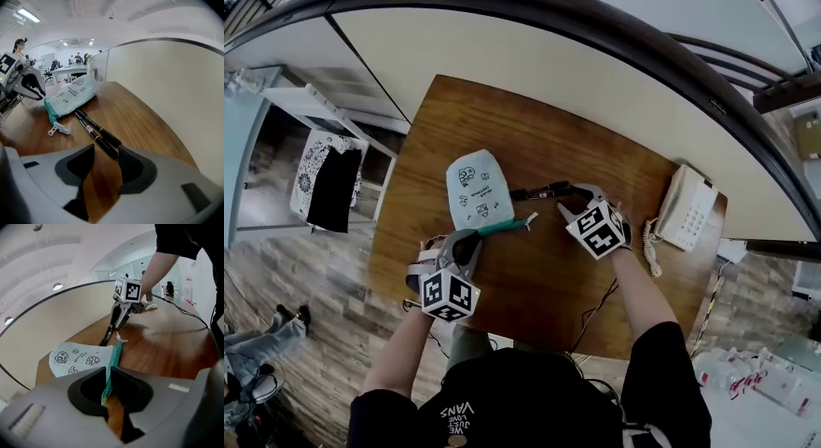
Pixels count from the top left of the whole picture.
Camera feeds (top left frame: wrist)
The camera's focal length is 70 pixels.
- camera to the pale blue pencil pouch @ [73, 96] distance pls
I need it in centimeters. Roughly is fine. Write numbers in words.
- Eighteen centimetres
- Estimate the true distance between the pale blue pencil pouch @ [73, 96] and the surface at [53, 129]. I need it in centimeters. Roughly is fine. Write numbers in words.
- Eleven centimetres
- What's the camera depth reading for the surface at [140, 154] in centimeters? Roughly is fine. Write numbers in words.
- Seven centimetres
